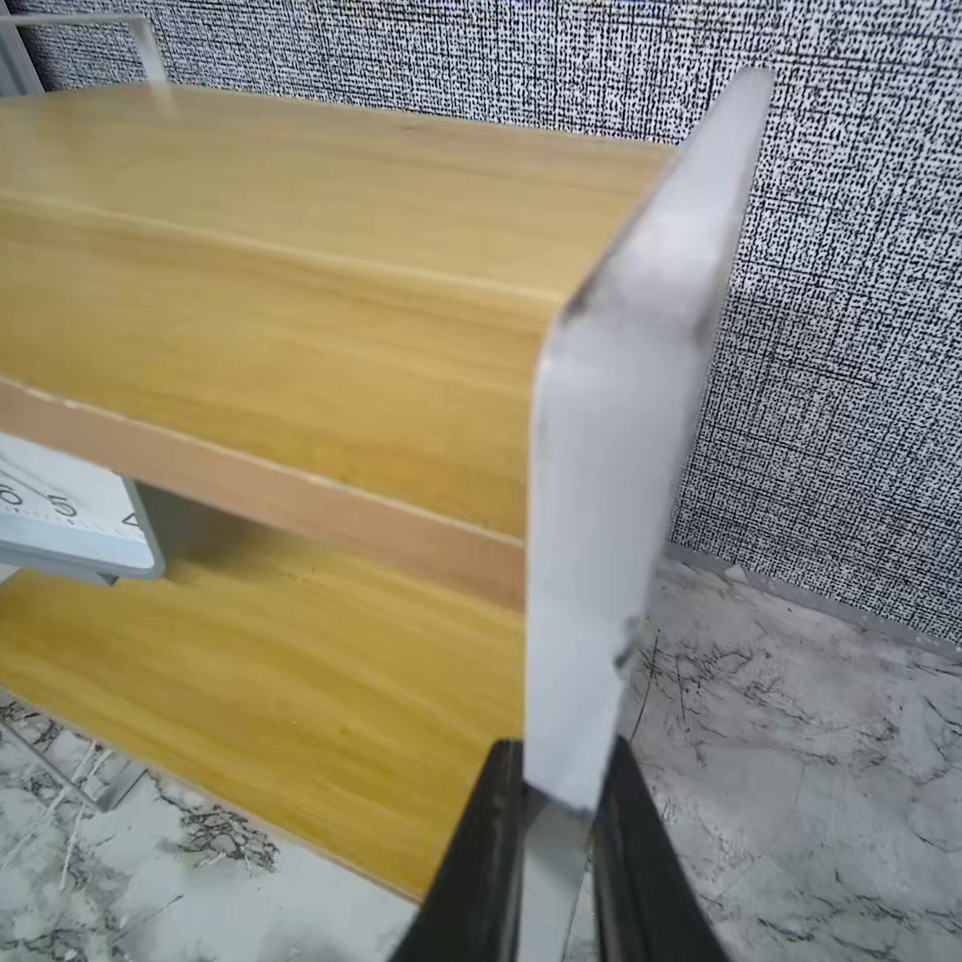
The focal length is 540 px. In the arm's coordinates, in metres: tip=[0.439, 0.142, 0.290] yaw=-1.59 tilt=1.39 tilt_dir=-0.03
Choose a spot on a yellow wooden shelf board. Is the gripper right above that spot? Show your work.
Yellow wooden shelf board: pixel (297, 676)
Spot straight below the gripper: (562, 773)
Error right in the picture: about -0.114 m
Error up in the picture: about 0.096 m
Picture right, in the arm's axes = (cos(yaw), sin(yaw)) = (cos(-1.59), sin(-1.59)) = (-0.019, -1.000)
Picture up, in the arm's axes = (-sin(yaw), cos(yaw)) = (1.000, -0.019)
Move = error right * picture right + error up * picture up = -0.114 * (-0.019, -1.000) + 0.096 * (1.000, -0.019) = (0.098, 0.112) m
Goal = tip + move = (0.439, 0.142) + (0.098, 0.112) = (0.537, 0.254) m
Distance to move = sqrt(0.098^2 + 0.112^2) = 0.149 m
Lined up (within 0.02 m)? 0.149 >= 0.02, so no
